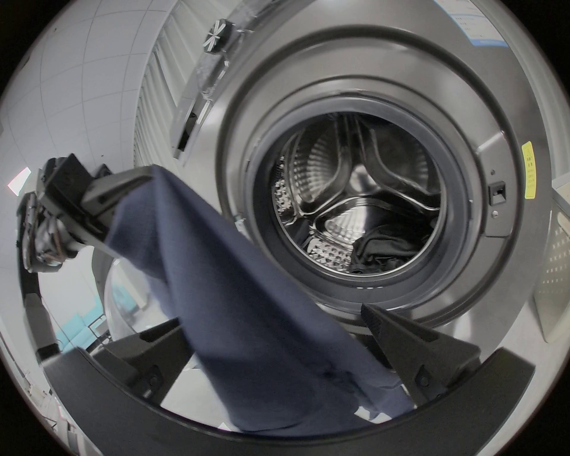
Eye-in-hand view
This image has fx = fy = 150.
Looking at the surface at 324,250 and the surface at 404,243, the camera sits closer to the surface at 404,243.
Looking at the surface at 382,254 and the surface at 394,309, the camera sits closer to the surface at 394,309.
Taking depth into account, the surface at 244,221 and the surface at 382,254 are 11.6 inches apart.
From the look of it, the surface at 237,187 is 10.5 inches from the camera.
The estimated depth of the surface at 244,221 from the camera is 11.8 inches.
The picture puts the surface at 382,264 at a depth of 11.9 inches.
